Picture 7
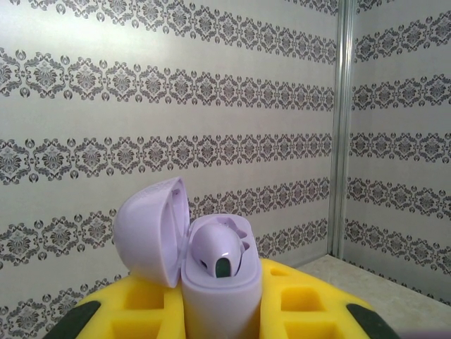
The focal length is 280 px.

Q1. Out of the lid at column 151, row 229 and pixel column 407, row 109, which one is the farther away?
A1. pixel column 407, row 109

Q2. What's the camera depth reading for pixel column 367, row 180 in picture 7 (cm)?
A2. 79.8

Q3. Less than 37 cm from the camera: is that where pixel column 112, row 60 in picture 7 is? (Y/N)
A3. N

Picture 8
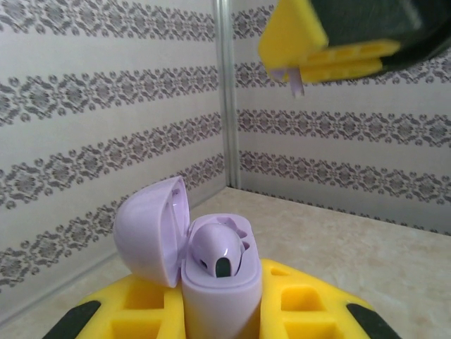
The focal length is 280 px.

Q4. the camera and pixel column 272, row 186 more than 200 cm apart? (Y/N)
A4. N

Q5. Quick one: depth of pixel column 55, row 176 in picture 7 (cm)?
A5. 46.5

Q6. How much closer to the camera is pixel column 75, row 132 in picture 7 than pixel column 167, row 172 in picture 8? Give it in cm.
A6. 25.3

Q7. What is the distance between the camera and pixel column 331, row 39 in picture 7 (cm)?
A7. 80.3

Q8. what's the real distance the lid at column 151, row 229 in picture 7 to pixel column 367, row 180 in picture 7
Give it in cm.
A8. 86.0

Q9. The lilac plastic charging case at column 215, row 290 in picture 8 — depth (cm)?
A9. 6.0

